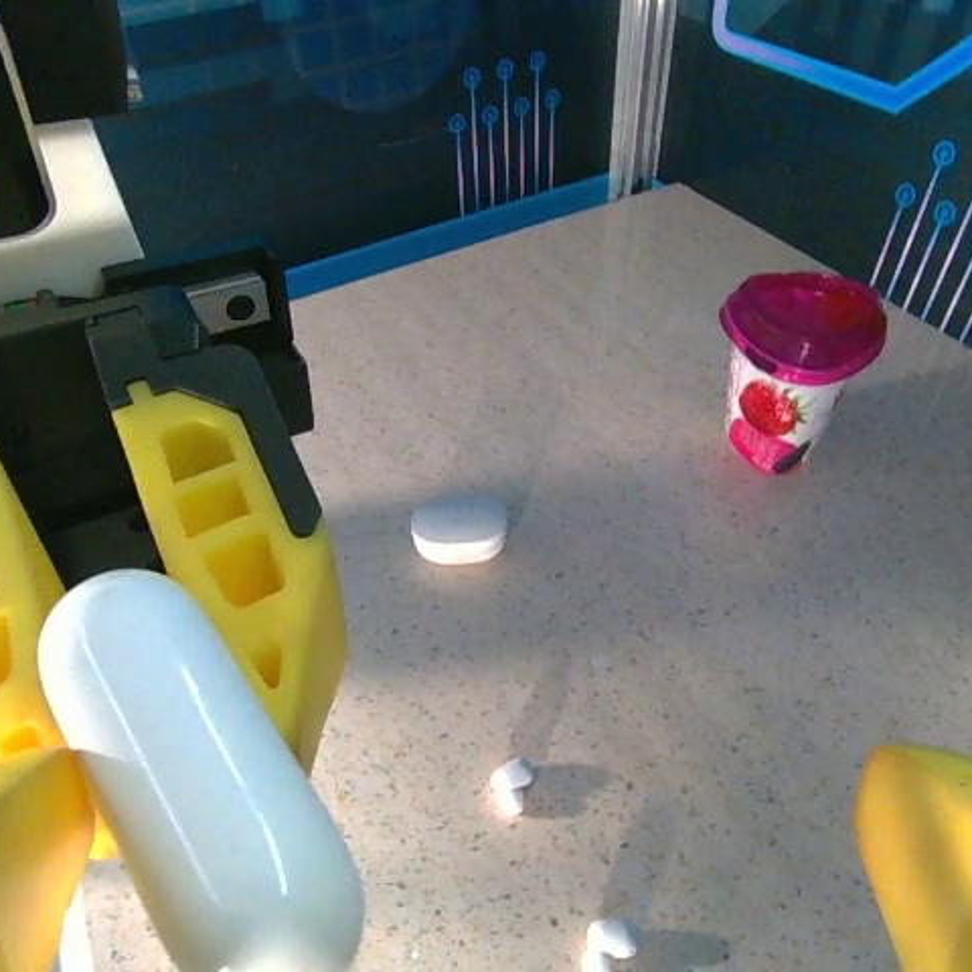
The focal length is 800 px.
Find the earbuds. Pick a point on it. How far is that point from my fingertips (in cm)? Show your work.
Where the fingertips would meet: at (472, 788), depth ≈ 9.3 cm
Earbuds: at (513, 778), depth ≈ 38.3 cm
Ahead = object depth - fingertip depth = 38.3 - 9.3 = 29.0 cm
Right of the fingertips ≈ 2.4 cm
Down from the fingertips ≈ 10.3 cm
Distance = √(ahead² + right² + down²) = √(29.0² + 2.4² + 10.3²) = 30.9 cm
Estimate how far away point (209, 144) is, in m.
0.684
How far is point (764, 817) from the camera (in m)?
0.376
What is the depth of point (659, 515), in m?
0.516
